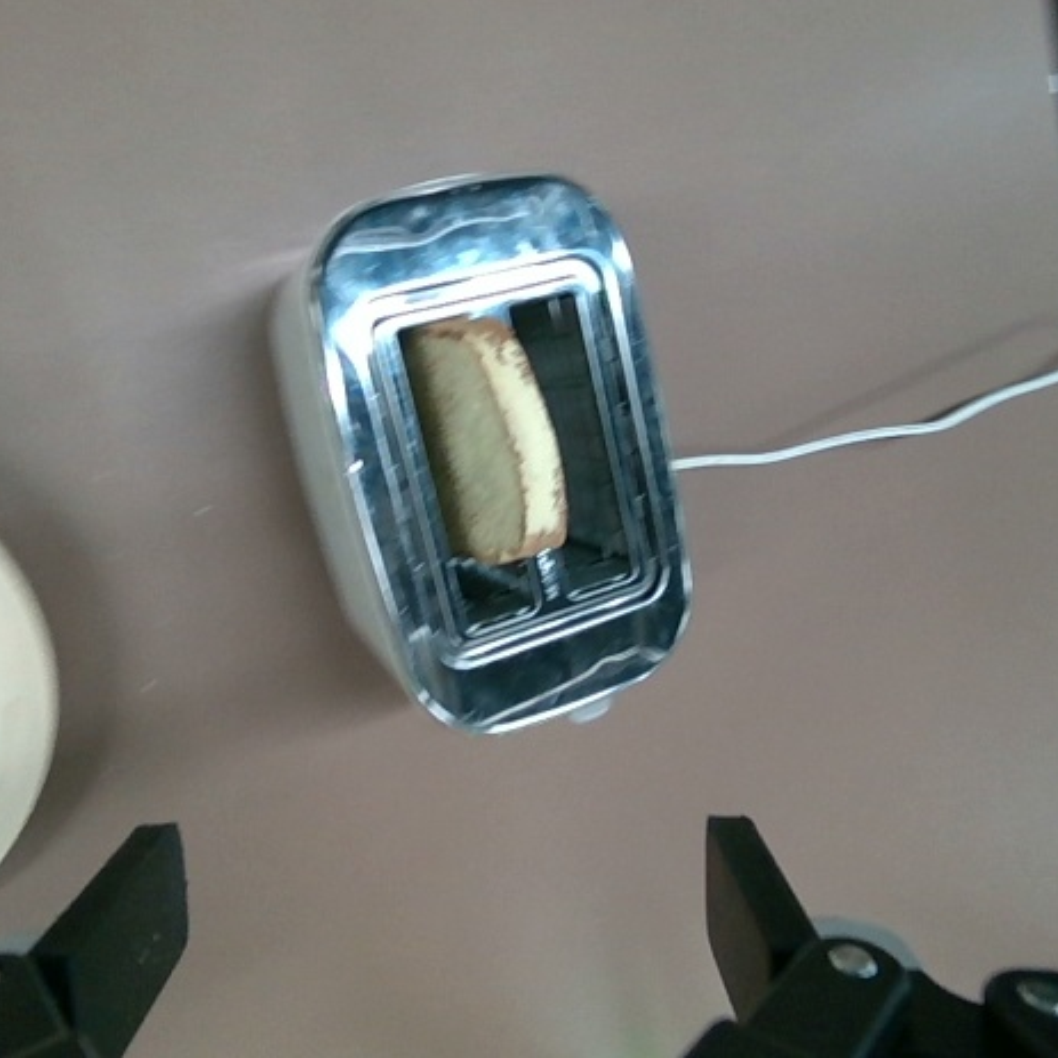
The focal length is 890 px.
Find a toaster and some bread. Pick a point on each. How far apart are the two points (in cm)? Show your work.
Toaster: at (529, 640), depth: about 40.9 cm
Bread: at (492, 451), depth: about 36.0 cm
Gap across the image: about 8.6 cm
Depth gap = 40.9 - 36.0 = 4.9 cm
Total distance = sqrt(gap across the image^2 + depth gap^2) = sqrt(8.6^2 + 4.9^2) = 9.9 cm
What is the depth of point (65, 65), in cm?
47.9
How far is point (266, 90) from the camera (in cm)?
51.4
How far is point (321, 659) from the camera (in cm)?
56.2
